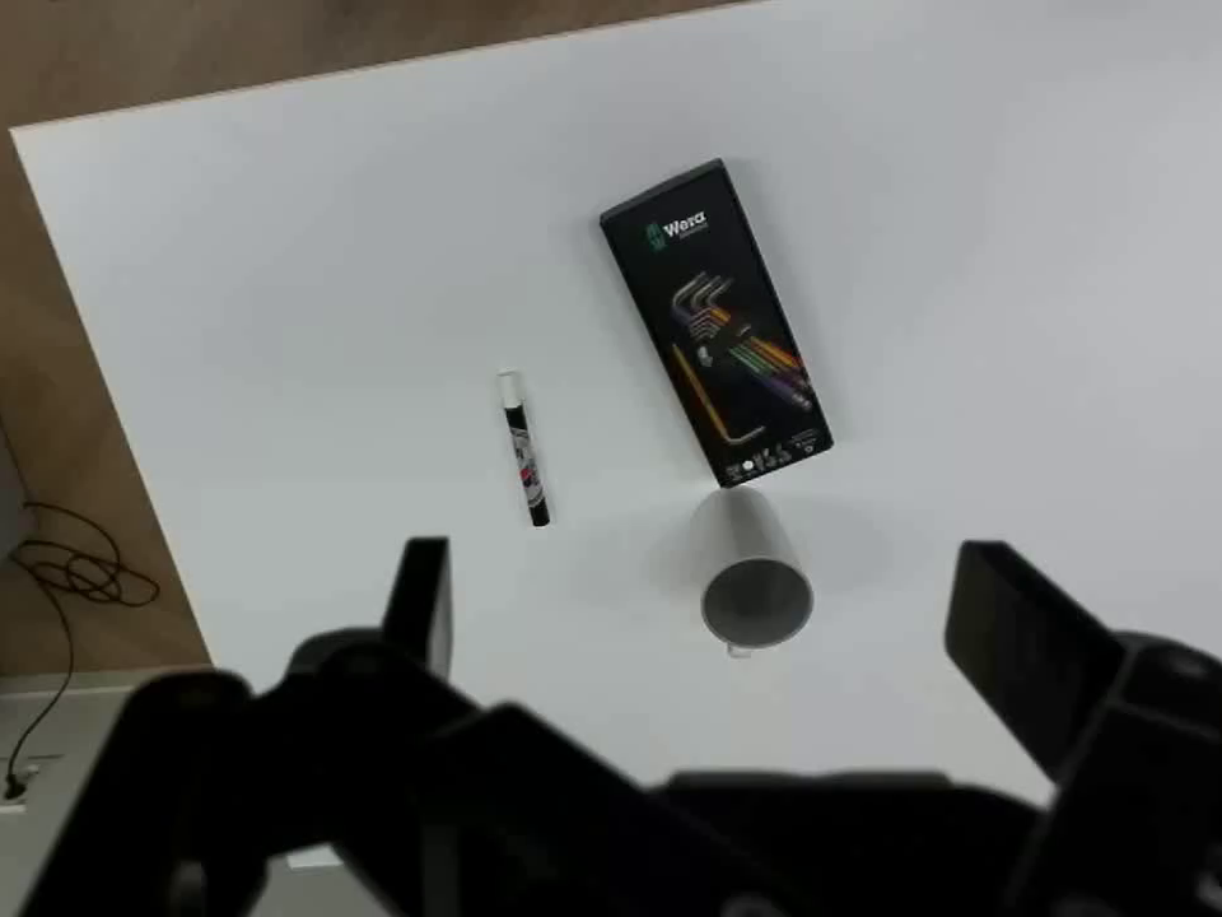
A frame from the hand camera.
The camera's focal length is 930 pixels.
- grip width for the black Wera box: 9.7 centimetres
- the black Wera box length: 24.8 centimetres
- the marker distance to camera: 78.0 centimetres
